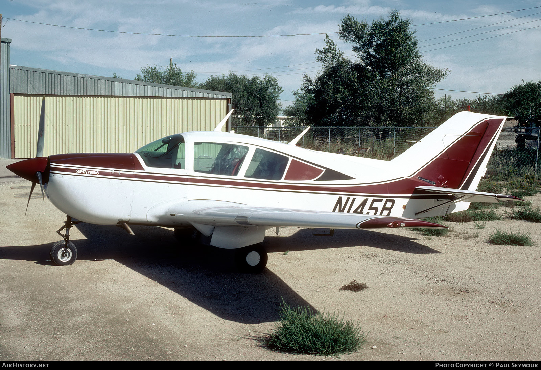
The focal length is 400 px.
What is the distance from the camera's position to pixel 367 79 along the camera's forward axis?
3192 cm

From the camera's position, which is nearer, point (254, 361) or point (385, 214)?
point (254, 361)

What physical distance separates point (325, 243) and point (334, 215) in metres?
3.15

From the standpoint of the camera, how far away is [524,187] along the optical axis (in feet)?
46.2

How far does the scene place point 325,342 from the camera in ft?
11.8

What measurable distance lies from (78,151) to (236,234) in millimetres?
19638

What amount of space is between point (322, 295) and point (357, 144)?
19336 millimetres

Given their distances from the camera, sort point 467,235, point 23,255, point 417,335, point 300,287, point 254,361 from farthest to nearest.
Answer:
point 467,235, point 23,255, point 300,287, point 417,335, point 254,361

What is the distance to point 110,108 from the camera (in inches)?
890

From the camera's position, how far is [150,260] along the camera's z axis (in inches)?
259

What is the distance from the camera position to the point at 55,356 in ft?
11.2

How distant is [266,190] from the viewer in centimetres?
635

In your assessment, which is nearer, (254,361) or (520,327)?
(254,361)

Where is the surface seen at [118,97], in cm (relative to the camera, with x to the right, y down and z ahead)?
(-851, -492, 2252)

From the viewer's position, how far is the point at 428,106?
3058 cm

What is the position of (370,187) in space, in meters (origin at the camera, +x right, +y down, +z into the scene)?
(1.71, 0.04, 6.83)

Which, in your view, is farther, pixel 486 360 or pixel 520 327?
pixel 520 327

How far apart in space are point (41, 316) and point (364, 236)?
613cm

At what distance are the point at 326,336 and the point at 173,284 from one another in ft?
8.46

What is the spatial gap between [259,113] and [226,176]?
44713 millimetres

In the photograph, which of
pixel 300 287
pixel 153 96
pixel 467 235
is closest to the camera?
pixel 300 287

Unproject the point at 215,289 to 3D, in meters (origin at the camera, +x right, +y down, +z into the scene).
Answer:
(-0.74, 1.39, 5.35)

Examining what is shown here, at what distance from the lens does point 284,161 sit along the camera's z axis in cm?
646
